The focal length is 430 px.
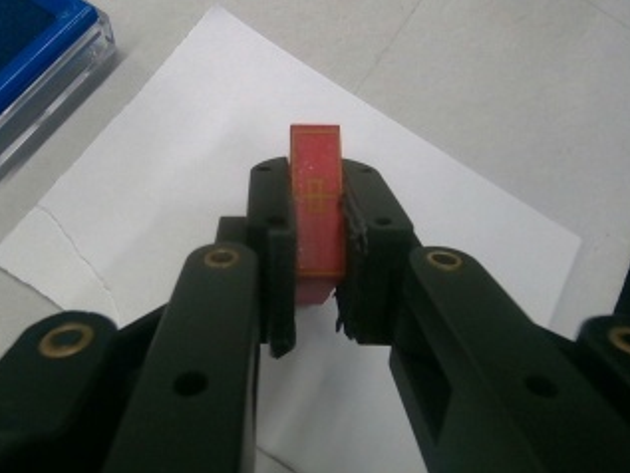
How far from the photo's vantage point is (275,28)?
149 mm

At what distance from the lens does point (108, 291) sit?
114mm

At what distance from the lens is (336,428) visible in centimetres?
11.8

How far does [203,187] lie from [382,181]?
0.056 meters

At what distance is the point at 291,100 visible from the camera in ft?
0.467

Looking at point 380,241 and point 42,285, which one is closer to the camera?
point 380,241

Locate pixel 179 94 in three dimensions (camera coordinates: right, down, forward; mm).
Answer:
(-43, -45, 134)

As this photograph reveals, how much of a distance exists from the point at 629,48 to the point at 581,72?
0.090ft

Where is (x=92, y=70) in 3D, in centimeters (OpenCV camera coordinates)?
(-7.0, -5.2, 12.9)

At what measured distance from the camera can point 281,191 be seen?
98 millimetres

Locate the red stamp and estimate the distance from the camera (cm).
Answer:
[316, 211], 10.1 cm

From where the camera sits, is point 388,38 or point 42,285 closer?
point 42,285

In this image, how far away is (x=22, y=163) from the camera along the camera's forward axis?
0.119 m

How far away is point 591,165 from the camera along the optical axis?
16.1cm

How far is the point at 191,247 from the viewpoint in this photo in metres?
0.123

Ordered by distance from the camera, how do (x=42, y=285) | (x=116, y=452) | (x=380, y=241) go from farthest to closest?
(x=42, y=285) > (x=380, y=241) > (x=116, y=452)

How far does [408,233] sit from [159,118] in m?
0.089

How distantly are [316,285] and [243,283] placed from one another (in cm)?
3.4
